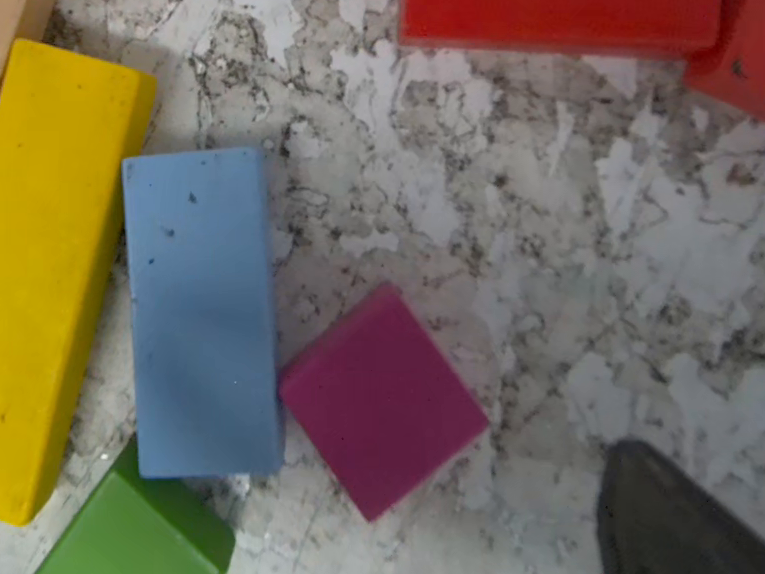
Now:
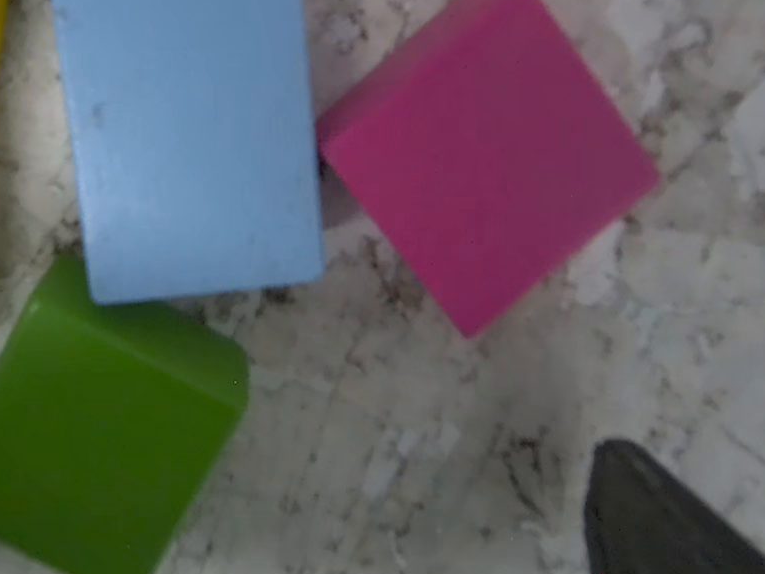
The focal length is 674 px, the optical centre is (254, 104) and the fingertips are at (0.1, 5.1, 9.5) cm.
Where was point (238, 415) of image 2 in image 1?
[224, 566]
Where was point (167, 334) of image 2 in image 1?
[180, 504]
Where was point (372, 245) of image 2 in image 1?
[315, 452]
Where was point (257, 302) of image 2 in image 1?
[247, 486]
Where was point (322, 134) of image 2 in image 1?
[280, 378]
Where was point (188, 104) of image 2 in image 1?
[201, 356]
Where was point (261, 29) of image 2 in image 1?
[243, 315]
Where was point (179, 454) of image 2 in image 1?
out of view
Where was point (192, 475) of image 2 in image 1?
out of view
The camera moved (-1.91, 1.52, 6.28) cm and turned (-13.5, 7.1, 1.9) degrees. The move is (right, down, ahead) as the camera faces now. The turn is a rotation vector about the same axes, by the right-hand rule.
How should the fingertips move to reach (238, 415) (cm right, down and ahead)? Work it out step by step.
In image 1: (224, 566)
Lens distortion: small
With the camera's turn undone = (224, 566) rotated by (13.5, -7.1, -1.9) degrees = (159, 367)
Shift in x = 159 - 238 = -79 px
Pixels from centre = 159 - 254 = -95 px
Depth = (focal length * move right - pixels from centre * move ahead) / shift = (674 * (-1.91) - (-95) * 6.28) / (-79) = (-1287.34 - (-596.6)) / (-79) = -690.74 / (-79) = 8.7 cm
Right of the camera: about -0.2 cm
Down from the camera: about 3.8 cm
Offset = (right, down, depth) - fingertips = (-0.2, 3.8, 8.7) - (0.1, 5.1, 9.5) = (-0.3, -1.3, -0.8) cm
Between the fingers? maybe
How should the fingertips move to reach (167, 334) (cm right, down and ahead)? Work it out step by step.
In image 1: (180, 504)
Lens distortion: small
With the camera's turn undone = (180, 504) rotated by (13.5, -7.1, -1.9) degrees = (115, 321)
Shift in x = 115 - 167 = -52 px
Pixels from centre = 115 - 254 = -139 px
Depth = (focal length * move right - pixels from centre * move ahead) / shift = (674 * (-1.91) - (-139) * 6.28) / (-52) = (-1287.34 - (-872.92)) / (-52) = -414.42 / (-52) = 8.0 cm
Right of the camera = (x - centre x) * depth / focal length = (167 - 254) * 8.0 / 674 = -1.0 cm
Down from the camera = (y - centre y) * depth / focal length = (334 - 104) * 8.0 / 674 = 2.7 cm
Offset = (right, down, depth) - fingertips = (-1.0, 2.7, 8.0) - (0.1, 5.1, 9.5) = (-1.1, -2.4, -1.5) cm
Between the fingers? no
